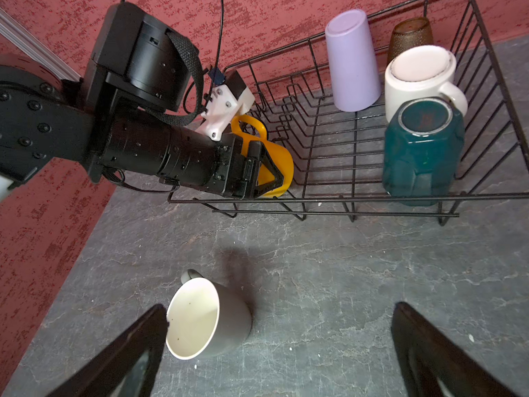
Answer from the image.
**Question:** For alignment with the teal mug at (420, 149), what lateral step should the arm take (inches)?
**Answer:** Estimate: 5.8 in to the right.

**Question:** The distance from the gripper fingertips to the yellow mug at (280, 157) is what (inches)?
**Answer:** It's 10.2 in.

**Question:** How much should the claw move across and up or down to aim at the lilac tumbler (inches)?
**Answer:** 4.8 in to the right and 3.5 in up, roughly.

**Question:** Does the white mug at (417, 79) appear on the left or right relative to the tool tip?
**Answer:** The white mug at (417, 79)? right.

